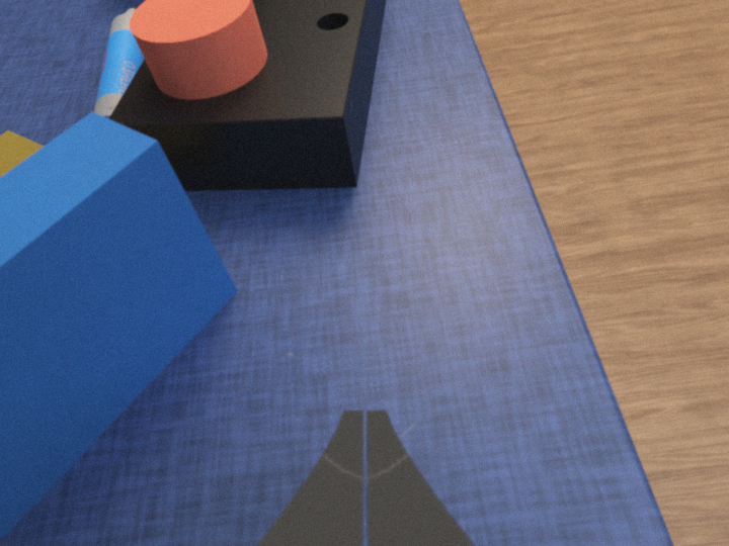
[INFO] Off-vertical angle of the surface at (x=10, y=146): 90 degrees
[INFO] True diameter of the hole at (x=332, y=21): 14 millimetres
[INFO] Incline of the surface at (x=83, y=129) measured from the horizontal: 0 degrees
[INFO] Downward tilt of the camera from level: 52 degrees
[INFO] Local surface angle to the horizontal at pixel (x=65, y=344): 90 degrees
